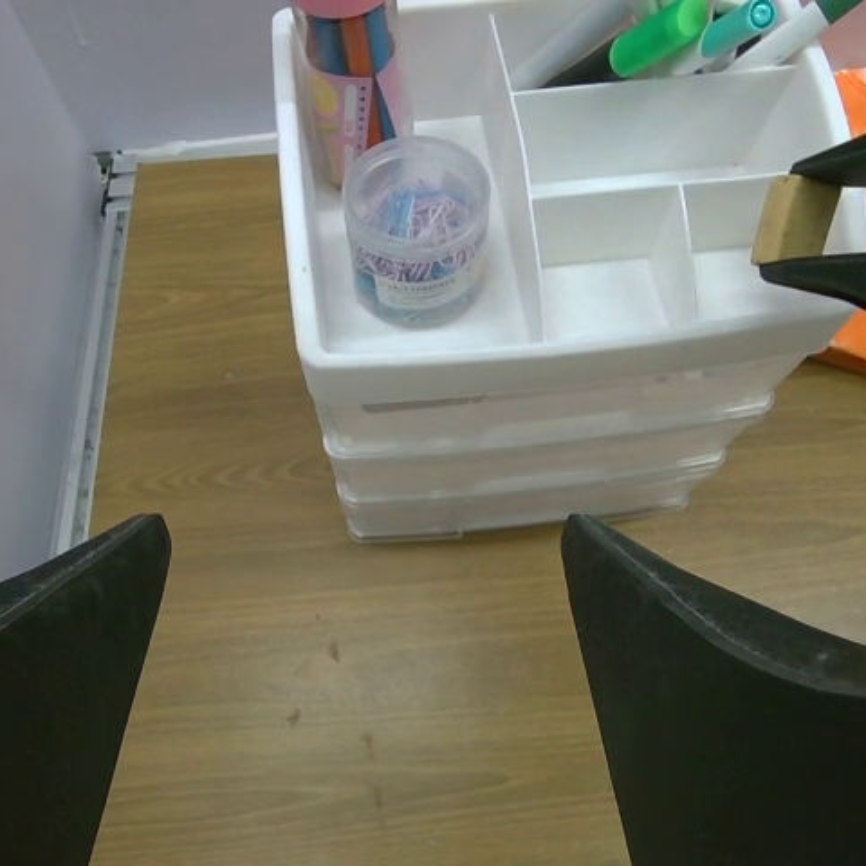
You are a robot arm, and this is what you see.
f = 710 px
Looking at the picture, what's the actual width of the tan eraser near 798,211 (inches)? Around 0.9in, I'd say.
